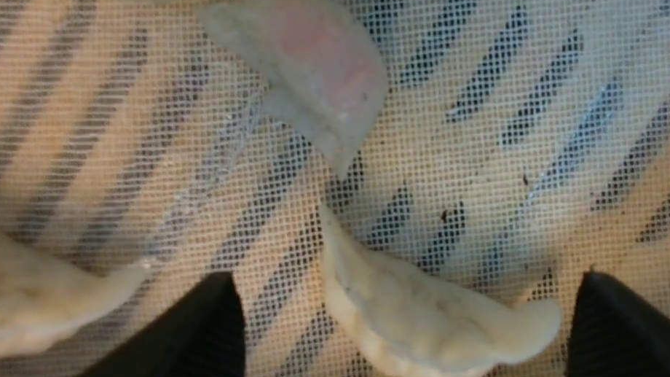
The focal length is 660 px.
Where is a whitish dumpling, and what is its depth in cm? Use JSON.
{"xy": [428, 321], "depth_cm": 13.8}
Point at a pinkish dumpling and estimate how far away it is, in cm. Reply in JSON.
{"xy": [313, 67], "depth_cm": 13.1}
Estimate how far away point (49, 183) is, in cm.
13.9
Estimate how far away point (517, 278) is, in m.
0.150
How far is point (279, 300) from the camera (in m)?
0.146
